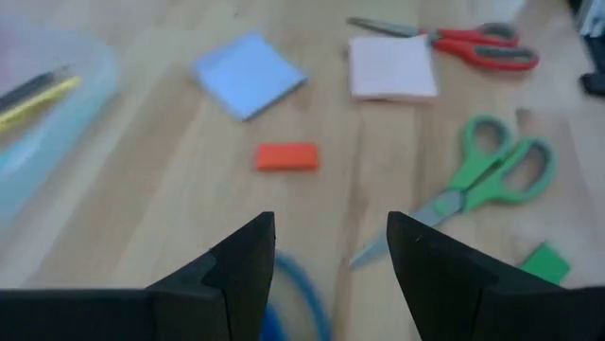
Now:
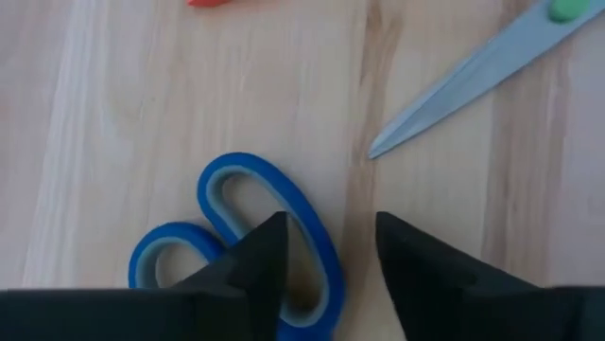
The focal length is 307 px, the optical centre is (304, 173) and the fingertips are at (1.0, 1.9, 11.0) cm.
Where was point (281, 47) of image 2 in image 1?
[302, 200]
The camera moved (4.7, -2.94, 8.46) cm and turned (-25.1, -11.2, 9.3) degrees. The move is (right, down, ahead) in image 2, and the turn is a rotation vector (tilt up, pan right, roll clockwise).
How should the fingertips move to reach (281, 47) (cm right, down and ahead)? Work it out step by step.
Match in image 1: (302, 200)
Lens distortion: small
With the camera's turn undone = (302, 200) rotated by (25.1, 11.2, -9.3) degrees = (358, 55)
Parallax in x = 358 - 281 = 77 px
Pixels from centre = 358 - 304 = 54 px
Depth = (focal length * move right - pixels from centre * move ahead) / parallax = (307 * 4.7 - 54 * 8.46) / 77 = (1442.9 - 456.84) / 77 = 986.06 / 77 = 12.8 cm
Right of the camera = (x - centre x) * depth / focal length = (281 - 304) * 12.8 / 307 = -1.0 cm
Down from the camera = (y - centre y) * depth / focal length = (47 - 173) * 12.8 / 307 = -5.3 cm
From the fingertips = (right, down, depth) - fingertips = (-1.0, -5.3, 12.8) - (1.0, 1.9, 11.0) = (-2.0, -7.2, 1.8) cm
Is that point where the fingertips would close? no
